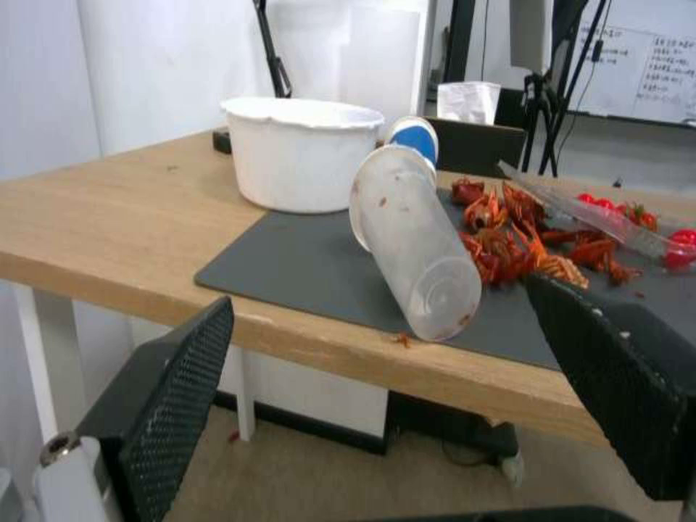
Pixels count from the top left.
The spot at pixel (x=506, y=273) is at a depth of 0.34 m.
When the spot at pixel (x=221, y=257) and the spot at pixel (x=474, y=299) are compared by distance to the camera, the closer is the spot at pixel (x=474, y=299).
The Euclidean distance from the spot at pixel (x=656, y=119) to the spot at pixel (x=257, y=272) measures 2.90 m.
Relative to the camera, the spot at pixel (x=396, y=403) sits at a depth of 1.29 m.
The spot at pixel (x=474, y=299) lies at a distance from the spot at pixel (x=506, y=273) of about 0.11 m.
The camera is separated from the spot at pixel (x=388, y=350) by 0.26 m.
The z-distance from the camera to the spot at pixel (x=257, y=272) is 0.34 m.
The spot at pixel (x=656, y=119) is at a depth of 2.24 m.
